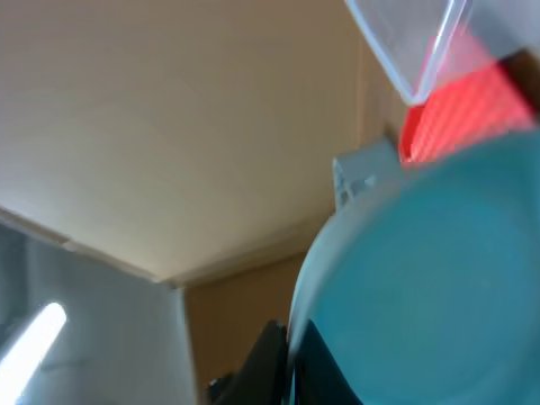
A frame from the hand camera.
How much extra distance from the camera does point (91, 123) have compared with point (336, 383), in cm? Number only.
53.9

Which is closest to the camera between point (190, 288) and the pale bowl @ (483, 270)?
pale bowl @ (483, 270)

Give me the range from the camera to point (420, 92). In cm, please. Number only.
22.8

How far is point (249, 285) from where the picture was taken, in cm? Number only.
135.7

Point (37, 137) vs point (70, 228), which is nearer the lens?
point (37, 137)

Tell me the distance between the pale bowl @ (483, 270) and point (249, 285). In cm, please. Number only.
126.9

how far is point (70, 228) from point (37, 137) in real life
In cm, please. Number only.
30.2

